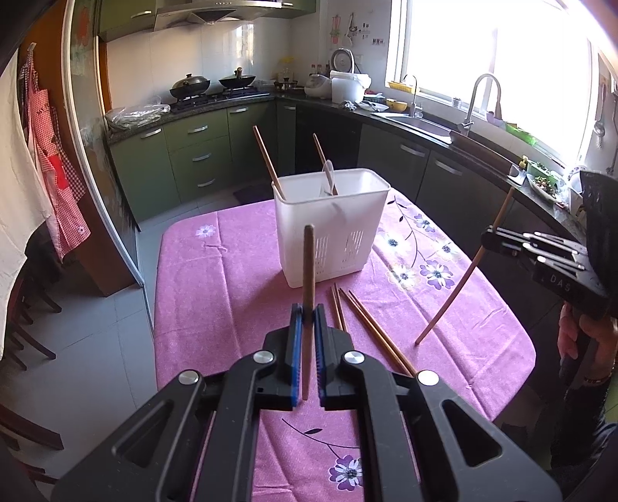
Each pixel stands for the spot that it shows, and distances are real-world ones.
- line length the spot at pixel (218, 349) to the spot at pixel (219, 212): 320 millimetres
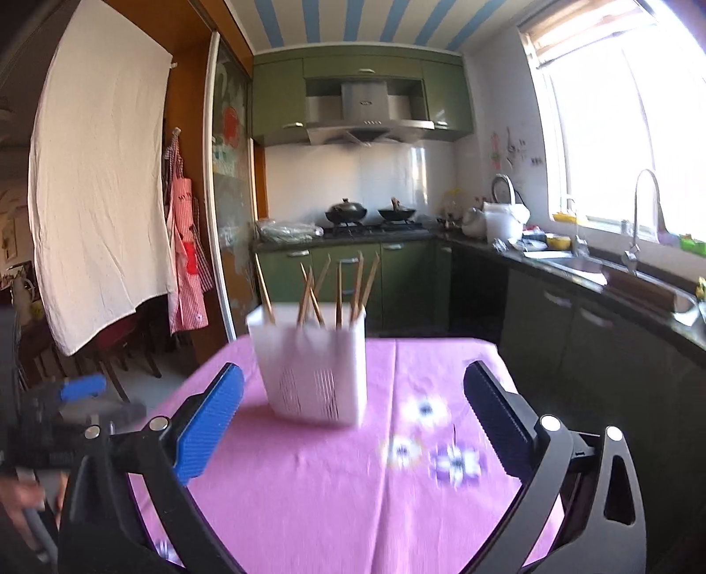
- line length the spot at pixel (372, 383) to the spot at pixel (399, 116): 2415 millimetres
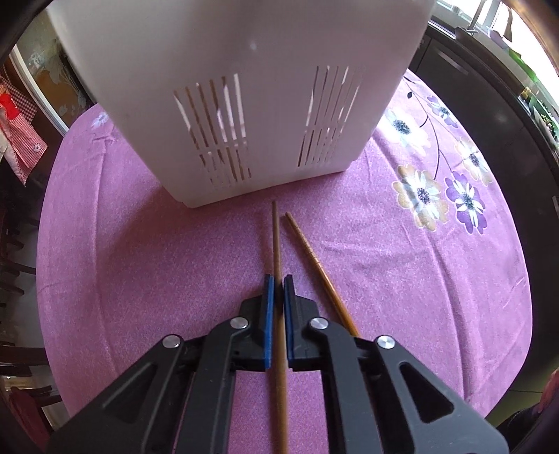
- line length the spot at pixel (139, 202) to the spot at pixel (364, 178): 184 millimetres
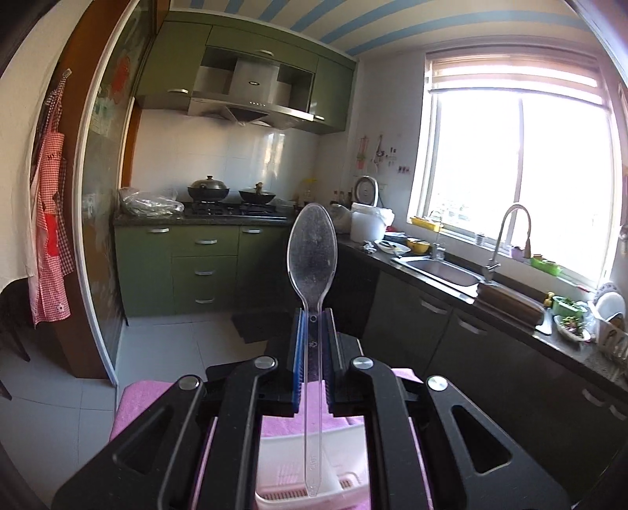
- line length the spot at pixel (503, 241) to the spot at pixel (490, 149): 592 millimetres
